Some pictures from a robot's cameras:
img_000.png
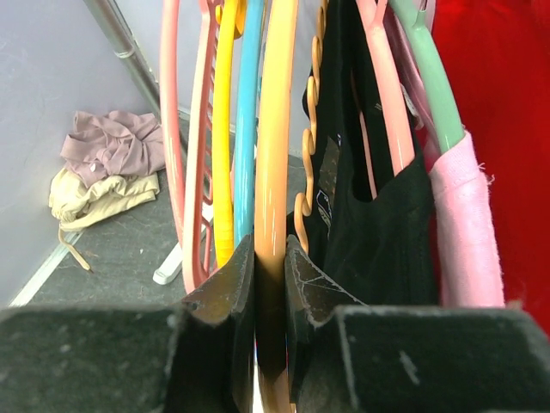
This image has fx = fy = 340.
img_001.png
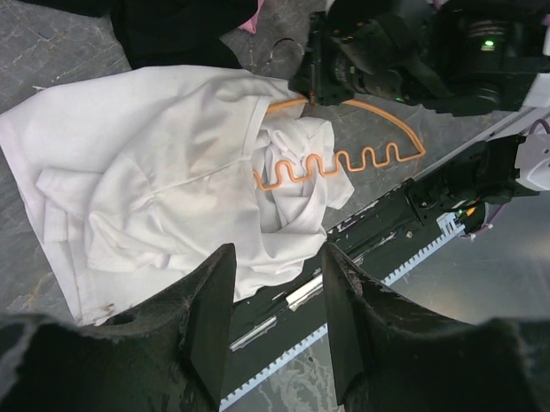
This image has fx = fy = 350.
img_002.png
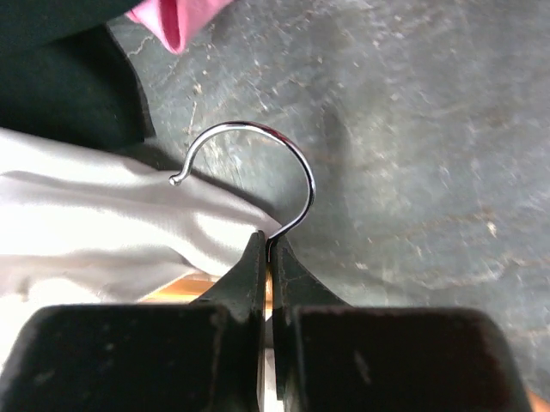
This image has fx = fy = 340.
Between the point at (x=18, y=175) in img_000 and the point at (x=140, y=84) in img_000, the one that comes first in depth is the point at (x=140, y=84) in img_000.
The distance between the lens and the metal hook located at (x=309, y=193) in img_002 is 15.3 cm.
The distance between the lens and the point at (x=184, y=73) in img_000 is 73.1 cm.
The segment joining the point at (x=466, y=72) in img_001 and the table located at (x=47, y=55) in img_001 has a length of 44.7 cm.
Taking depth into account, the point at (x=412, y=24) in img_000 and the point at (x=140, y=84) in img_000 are 33.8 cm apart.
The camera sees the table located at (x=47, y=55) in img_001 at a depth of 40.8 cm.
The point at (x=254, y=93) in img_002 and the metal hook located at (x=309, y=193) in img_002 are 5.0 cm apart.
